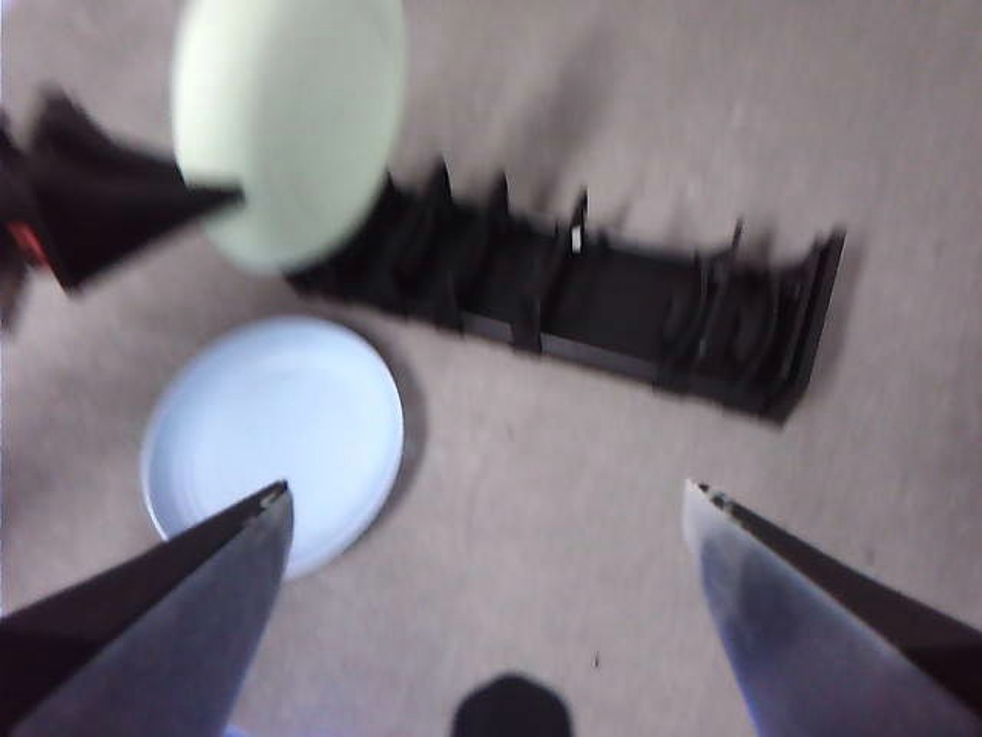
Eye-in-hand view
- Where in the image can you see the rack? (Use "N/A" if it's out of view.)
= 599,307
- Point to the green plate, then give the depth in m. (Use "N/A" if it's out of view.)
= 293,125, 0.404 m
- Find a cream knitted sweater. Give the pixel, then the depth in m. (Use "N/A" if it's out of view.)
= N/A
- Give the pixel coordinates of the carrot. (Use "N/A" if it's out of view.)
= N/A
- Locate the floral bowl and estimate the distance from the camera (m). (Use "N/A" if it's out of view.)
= N/A
